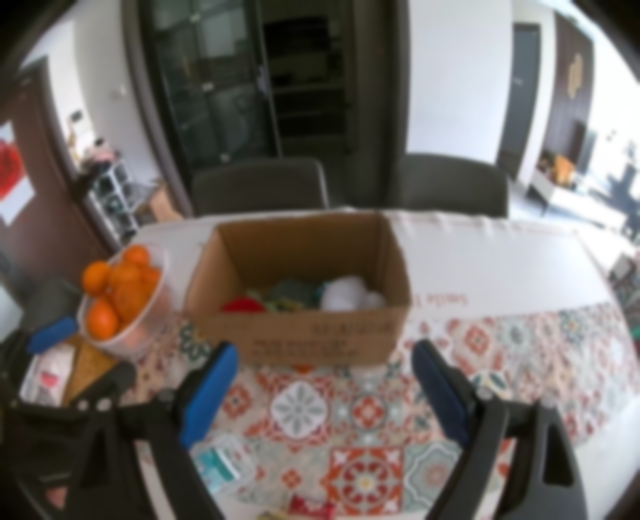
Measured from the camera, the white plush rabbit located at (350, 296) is 11.6 inches away.
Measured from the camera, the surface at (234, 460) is 9.7 inches away.
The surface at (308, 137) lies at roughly 113.7 inches from the camera.
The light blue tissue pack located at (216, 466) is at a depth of 8.5 inches.
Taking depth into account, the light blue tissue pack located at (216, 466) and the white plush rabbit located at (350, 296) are 11.0 inches apart.
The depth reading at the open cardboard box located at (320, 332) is 9.6 inches.
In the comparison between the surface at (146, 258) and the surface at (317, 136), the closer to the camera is the surface at (146, 258).
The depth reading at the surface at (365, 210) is 70.3 inches.
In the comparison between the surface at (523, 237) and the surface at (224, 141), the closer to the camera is the surface at (523, 237).
